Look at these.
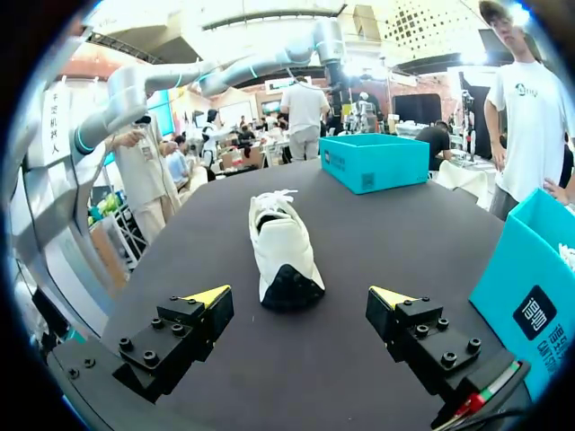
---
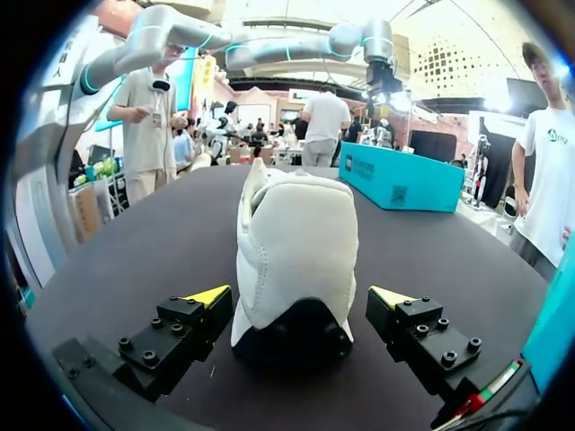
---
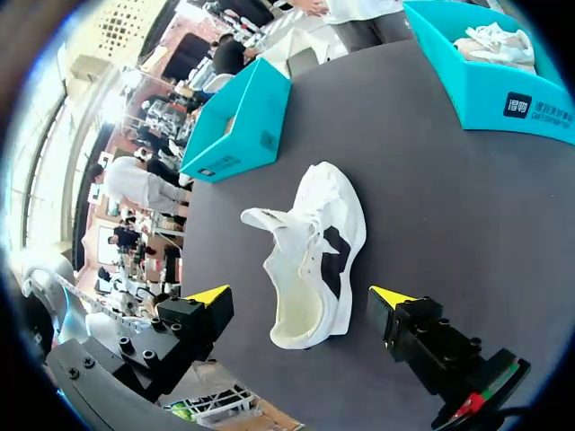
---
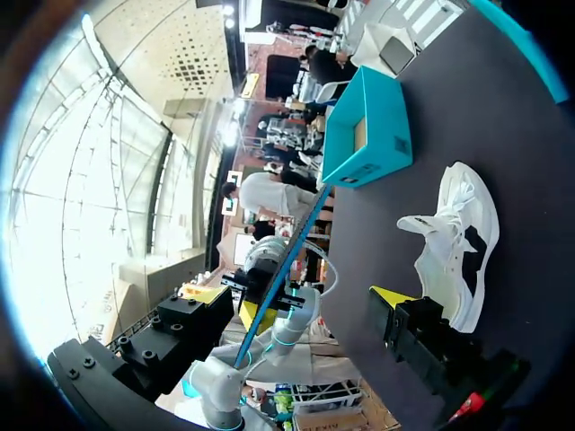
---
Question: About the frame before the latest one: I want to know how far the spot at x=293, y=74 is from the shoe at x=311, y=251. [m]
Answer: 1.520 m

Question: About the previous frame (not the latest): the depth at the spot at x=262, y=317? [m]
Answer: 0.388 m

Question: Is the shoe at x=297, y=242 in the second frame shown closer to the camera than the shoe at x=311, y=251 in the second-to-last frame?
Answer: yes

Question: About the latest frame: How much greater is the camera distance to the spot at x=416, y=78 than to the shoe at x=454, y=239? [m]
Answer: 0.148 m

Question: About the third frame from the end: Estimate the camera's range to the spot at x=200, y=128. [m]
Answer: 3.399 m

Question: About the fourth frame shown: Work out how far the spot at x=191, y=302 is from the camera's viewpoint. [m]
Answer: 0.071 m

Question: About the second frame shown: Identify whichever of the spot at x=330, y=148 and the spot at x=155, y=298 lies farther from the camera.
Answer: the spot at x=330, y=148

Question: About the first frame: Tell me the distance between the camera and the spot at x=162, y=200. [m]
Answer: 0.967 m

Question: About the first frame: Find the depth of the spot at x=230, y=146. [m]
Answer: 2.731 m

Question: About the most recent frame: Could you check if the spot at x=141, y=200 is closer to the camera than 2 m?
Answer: no

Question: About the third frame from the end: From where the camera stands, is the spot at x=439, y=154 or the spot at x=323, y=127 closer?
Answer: the spot at x=323, y=127

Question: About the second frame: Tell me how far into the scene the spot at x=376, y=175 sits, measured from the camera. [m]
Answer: 0.436 m

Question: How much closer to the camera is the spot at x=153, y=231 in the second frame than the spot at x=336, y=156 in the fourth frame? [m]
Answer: 0.490 m

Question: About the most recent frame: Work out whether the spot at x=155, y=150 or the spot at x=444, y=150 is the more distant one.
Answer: the spot at x=155, y=150

